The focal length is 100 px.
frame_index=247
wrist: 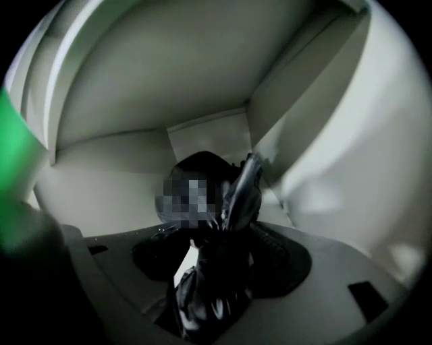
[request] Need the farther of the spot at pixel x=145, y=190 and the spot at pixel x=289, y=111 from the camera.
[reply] the spot at pixel x=145, y=190
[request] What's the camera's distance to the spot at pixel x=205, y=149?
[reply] Approximately 35.5 cm.
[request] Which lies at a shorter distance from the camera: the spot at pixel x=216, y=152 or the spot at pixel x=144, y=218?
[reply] That would be the spot at pixel x=144, y=218.
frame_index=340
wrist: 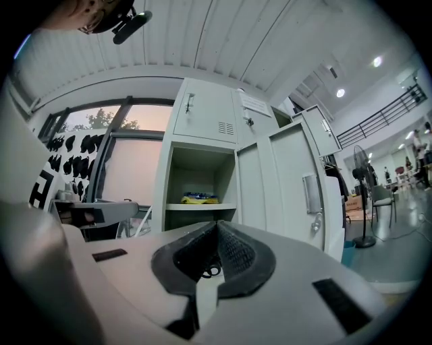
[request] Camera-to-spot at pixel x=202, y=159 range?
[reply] 55.3 cm from the camera.
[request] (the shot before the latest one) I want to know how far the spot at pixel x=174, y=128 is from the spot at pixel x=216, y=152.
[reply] I'd say 17.6 cm.
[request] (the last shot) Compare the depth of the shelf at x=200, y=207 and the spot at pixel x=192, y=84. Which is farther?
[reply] The more distant is the spot at pixel x=192, y=84.
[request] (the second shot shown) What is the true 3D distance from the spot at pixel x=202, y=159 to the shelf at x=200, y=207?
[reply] Approximately 27.9 cm.
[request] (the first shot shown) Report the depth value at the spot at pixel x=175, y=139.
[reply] Its depth is about 35.6 cm.
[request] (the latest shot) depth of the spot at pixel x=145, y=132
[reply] Its depth is about 103.1 cm.
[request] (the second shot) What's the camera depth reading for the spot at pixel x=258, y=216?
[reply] I'd estimate 29.1 cm.
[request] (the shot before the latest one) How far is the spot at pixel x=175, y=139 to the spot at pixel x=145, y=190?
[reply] About 21.9 cm apart.
